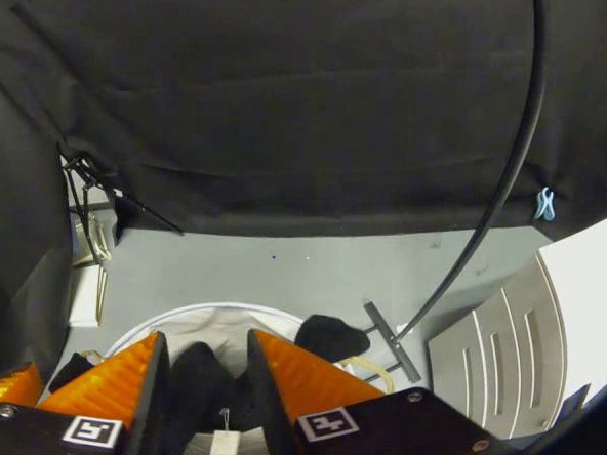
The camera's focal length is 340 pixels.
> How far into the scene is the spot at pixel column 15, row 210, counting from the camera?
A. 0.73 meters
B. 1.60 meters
A
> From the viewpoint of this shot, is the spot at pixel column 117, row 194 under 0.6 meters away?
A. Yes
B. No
B
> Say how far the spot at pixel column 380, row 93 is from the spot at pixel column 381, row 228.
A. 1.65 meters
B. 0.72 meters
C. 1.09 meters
B
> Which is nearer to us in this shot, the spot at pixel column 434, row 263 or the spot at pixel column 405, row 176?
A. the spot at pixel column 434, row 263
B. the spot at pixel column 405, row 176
B
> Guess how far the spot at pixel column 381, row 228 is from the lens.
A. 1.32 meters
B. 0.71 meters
A
